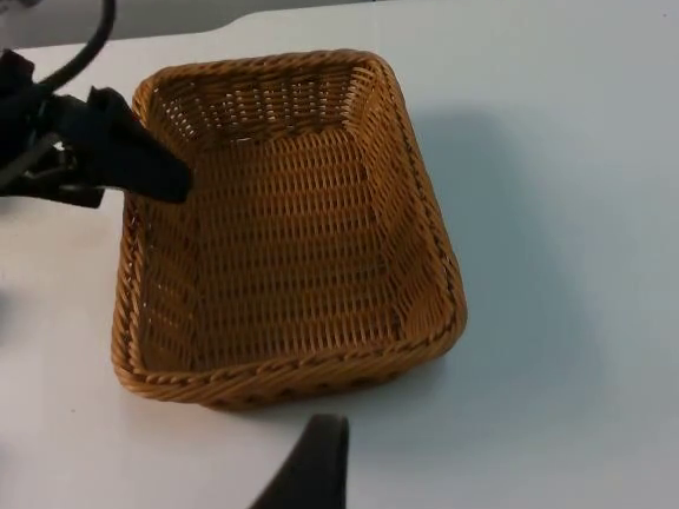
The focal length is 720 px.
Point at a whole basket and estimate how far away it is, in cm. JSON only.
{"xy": [284, 231], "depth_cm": 53.1}
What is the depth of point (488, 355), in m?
0.461
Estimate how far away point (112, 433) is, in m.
0.434
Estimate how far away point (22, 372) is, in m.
0.464
